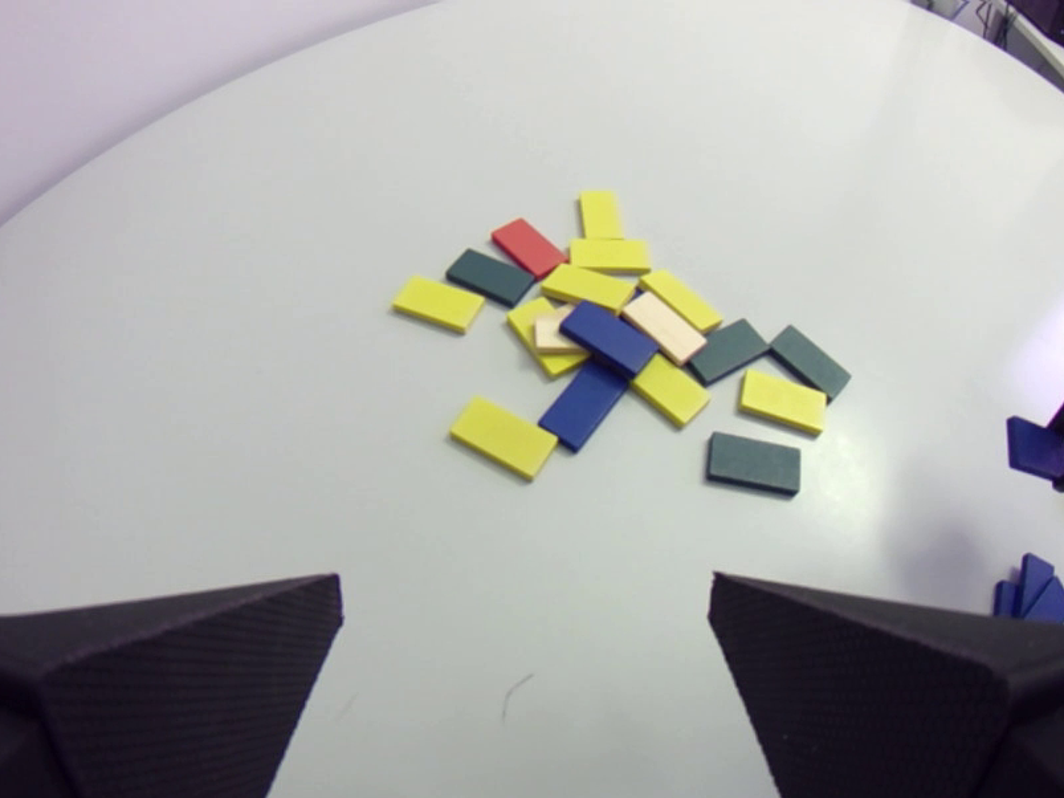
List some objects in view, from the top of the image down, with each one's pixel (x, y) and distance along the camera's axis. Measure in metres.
1. yellow block: [599, 212], 0.318 m
2. red block: [528, 248], 0.306 m
3. yellow block: [603, 255], 0.303 m
4. yellow block: [569, 283], 0.290 m
5. yellow block: [680, 297], 0.283 m
6. yellow block: [437, 302], 0.290 m
7. natural wooden block: [677, 340], 0.269 m
8. natural wooden block: [549, 340], 0.270 m
9. dark green block: [807, 362], 0.268 m
10. yellow block: [667, 387], 0.263 m
11. yellow block: [769, 397], 0.259 m
12. yellow block: [518, 444], 0.252 m

